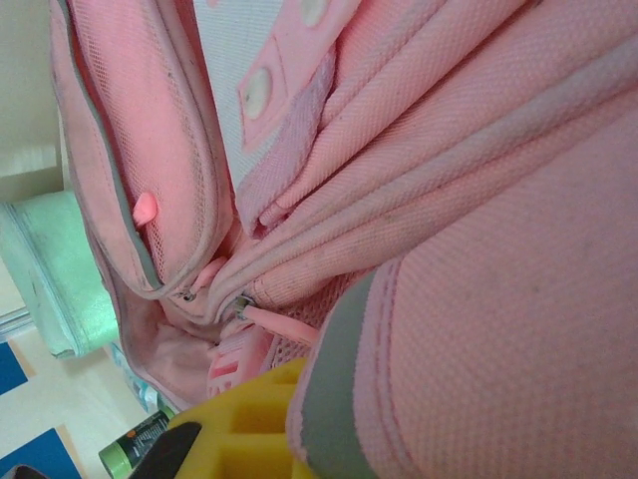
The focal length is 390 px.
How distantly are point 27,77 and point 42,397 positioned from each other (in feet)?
1.998

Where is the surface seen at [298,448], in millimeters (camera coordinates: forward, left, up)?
(56, 3, -30)

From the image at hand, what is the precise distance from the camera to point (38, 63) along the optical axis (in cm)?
48.1

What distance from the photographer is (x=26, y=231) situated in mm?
489

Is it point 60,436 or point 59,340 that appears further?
point 60,436

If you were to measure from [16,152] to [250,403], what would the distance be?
65.0cm

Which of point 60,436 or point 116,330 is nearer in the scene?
point 116,330

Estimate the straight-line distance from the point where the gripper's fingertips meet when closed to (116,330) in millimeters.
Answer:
532

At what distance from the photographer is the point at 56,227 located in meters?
0.509

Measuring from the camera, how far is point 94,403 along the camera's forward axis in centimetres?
79.0

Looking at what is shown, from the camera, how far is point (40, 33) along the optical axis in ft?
1.504

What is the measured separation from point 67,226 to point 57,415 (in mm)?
465

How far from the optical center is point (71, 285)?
1.644ft

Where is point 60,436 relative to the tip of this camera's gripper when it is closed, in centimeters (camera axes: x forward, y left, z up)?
(64.2, 48.9, -34.0)

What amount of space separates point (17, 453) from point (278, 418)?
894 millimetres

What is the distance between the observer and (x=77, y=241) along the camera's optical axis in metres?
0.518

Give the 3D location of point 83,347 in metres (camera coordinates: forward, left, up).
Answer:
(0.507, 0.306, -0.141)

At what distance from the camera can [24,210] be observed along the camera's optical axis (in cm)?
49.7

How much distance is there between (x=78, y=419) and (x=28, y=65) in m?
0.647

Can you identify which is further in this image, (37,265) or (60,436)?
(60,436)

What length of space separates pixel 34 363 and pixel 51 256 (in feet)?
1.456

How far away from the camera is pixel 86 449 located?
0.740m

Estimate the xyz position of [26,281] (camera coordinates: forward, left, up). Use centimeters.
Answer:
(60.6, 45.5, -6.6)
